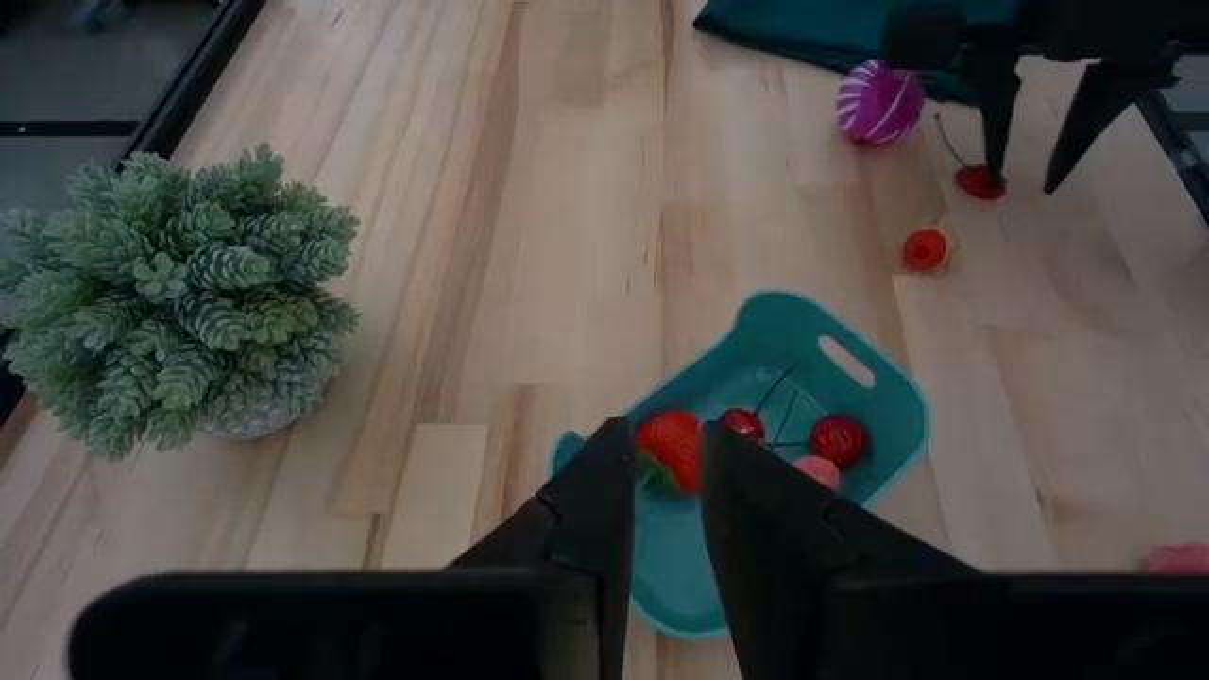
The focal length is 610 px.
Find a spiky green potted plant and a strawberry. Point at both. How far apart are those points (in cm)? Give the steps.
Spiky green potted plant: pixel (178, 322), depth: about 25.1 cm
Strawberry: pixel (665, 437), depth: about 29.4 cm
Difference in the image plane: about 21.2 cm
Depth difference = 29.4 - 25.1 = 4.3 cm
Straight-line distance = sqrt(difference in the image plane^2 + depth difference^2) = sqrt(21.2^2 + 4.3^2) = 21.6 cm
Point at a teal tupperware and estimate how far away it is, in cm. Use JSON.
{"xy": [783, 329], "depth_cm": 32.2}
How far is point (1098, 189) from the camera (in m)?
0.399
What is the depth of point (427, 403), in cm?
34.2
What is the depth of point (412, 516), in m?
0.308
